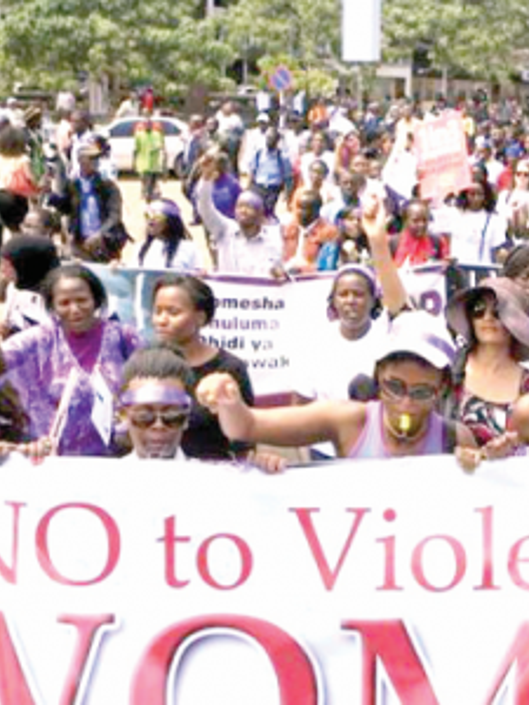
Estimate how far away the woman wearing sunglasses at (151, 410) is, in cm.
359.8
